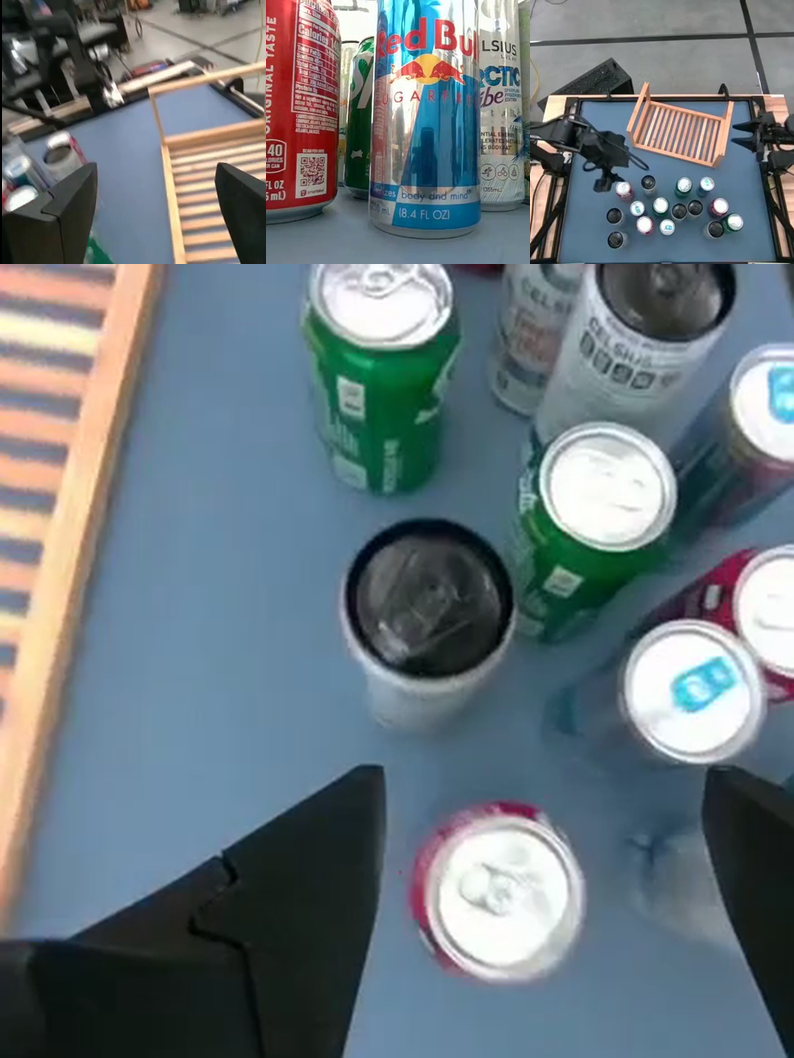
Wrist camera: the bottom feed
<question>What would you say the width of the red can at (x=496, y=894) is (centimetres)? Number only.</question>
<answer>6</answer>
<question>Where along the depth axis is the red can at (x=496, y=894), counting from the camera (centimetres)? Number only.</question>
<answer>24</answer>
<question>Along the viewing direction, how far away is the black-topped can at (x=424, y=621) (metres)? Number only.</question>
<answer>0.23</answer>
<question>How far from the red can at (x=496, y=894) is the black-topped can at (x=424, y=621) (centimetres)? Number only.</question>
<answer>9</answer>
